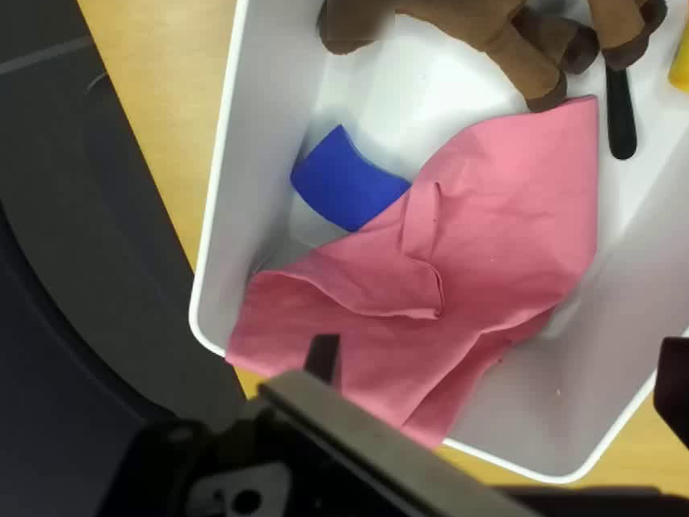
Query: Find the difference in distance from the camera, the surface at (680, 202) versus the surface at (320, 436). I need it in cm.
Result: 28.2
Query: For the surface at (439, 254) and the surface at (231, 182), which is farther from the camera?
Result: surface at (439, 254)
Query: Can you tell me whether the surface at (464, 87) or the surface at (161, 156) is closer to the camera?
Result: surface at (464, 87)
